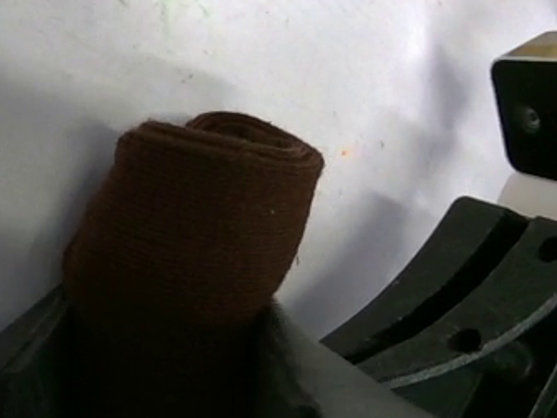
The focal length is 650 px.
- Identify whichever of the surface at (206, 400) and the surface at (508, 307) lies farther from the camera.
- The surface at (508, 307)
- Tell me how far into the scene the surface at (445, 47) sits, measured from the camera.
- 253 mm
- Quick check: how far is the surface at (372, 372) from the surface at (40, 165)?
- 95 mm
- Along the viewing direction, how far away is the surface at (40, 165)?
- 134 mm
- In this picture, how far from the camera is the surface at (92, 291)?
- 125 mm
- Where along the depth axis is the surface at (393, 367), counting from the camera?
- 166 mm
